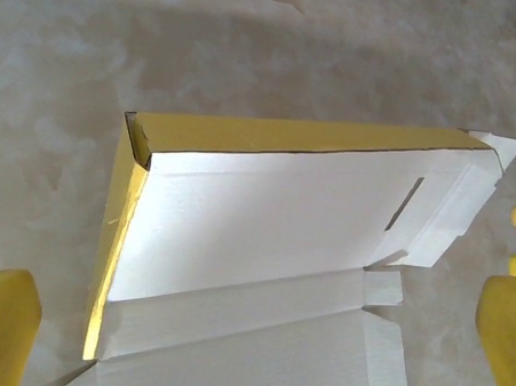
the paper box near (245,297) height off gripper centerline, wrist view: 15 cm down
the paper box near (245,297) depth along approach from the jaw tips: 15 cm
